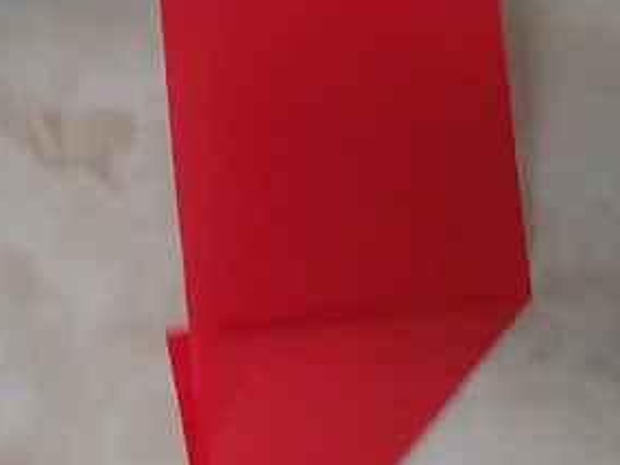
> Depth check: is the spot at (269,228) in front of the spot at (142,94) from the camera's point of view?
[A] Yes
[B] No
[A]
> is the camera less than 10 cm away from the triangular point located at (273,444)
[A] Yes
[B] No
[B]
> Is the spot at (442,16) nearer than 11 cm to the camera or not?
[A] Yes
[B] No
[B]
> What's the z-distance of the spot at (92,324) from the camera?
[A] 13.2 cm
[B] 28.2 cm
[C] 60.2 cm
[B]
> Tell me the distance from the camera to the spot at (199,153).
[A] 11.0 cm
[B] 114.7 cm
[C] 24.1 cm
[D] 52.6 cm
[C]
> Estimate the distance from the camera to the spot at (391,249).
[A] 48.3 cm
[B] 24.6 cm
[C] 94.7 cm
[B]
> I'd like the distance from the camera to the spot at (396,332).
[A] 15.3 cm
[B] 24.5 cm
[B]
